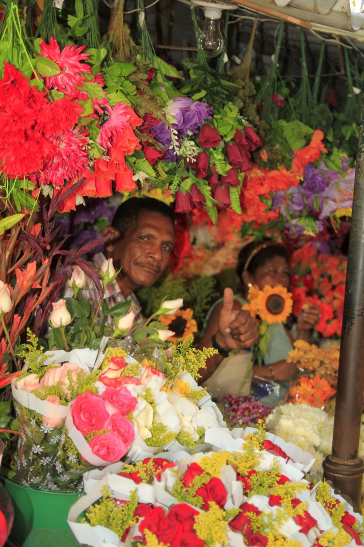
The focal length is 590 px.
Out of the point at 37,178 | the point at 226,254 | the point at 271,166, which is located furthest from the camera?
the point at 226,254

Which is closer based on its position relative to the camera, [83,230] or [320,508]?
[320,508]

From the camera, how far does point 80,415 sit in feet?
3.57

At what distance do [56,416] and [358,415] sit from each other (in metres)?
0.89

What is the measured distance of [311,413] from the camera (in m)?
2.13

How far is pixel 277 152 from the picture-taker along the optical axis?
211 cm

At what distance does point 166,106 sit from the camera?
1.56 meters

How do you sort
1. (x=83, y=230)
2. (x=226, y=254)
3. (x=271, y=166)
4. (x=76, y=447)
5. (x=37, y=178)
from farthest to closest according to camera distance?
(x=226, y=254), (x=83, y=230), (x=271, y=166), (x=37, y=178), (x=76, y=447)

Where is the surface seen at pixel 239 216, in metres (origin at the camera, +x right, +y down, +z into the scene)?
(0.26, -0.26, 2.64)

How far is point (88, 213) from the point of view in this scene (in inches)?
96.5

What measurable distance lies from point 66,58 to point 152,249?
112cm

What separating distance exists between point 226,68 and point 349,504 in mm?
1982

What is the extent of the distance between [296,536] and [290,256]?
260cm

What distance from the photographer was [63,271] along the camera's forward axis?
1.36 metres

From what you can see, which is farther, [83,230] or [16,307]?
[83,230]

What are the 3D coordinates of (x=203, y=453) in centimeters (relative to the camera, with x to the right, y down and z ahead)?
(4, 36, 118)

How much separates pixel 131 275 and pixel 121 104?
41.9 inches

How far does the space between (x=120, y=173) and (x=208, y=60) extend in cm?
136

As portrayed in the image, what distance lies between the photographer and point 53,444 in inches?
45.7

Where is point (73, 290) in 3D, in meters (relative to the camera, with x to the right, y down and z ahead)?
(-0.27, 0.04, 1.45)

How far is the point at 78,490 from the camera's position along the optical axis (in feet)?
3.96

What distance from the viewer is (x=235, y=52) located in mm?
2879

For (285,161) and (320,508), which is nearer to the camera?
(320,508)
